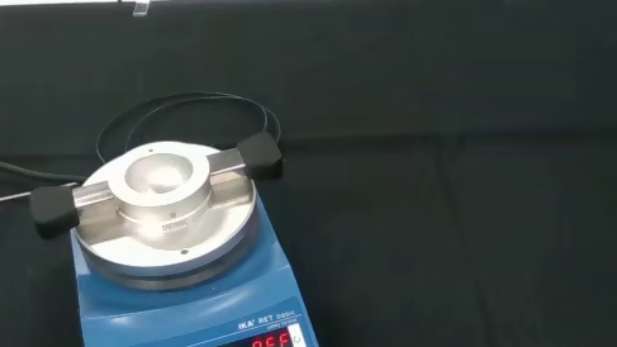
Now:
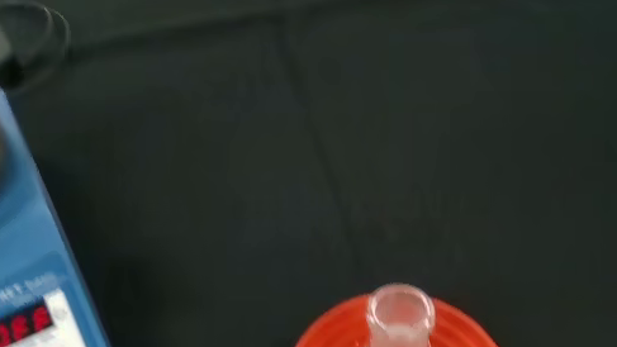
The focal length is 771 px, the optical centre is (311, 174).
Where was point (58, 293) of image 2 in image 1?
[296, 325]
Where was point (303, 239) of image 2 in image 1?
[451, 316]
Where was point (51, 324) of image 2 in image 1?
[290, 345]
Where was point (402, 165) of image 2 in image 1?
[527, 272]
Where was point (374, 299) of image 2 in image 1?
out of view
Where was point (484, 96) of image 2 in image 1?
[594, 230]
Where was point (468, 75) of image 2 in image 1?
[582, 210]
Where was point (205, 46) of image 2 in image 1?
[380, 155]
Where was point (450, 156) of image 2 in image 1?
[564, 272]
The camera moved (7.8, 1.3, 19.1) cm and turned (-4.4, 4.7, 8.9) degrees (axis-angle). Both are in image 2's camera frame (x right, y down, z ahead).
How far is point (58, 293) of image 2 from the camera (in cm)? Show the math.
In image 1: (296, 325)
Lens distortion: small
Corrected for the turn = (296, 325) rotated by (4.4, -4.7, -8.9) degrees = (252, 270)
Shift in x = 252 - 58 = 194 px
Pixels from centre = 252 - 311 = -59 px
Depth = (focal length · move right - pixels from centre · move ahead) / shift = (771 · 7.8 - (-59) · 19.1) / 194 = (6013.8 - (-1126.9)) / 194 = 7140.7 / 194 = 36.8 cm
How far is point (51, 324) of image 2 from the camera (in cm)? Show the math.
In image 1: (290, 345)
Lens distortion: small
Corrected for the turn = (290, 345) rotated by (4.4, -4.7, -8.9) degrees = (249, 291)
Shift in x = 249 - 51 = 198 px
Pixels from centre = 249 - 311 = -62 px
Depth = (focal length · move right - pixels from centre · move ahead) / shift = (771 · 7.8 - (-62) · 19.1) / 198 = (6013.8 - (-1184.2)) / 198 = 7198 / 198 = 36.4 cm
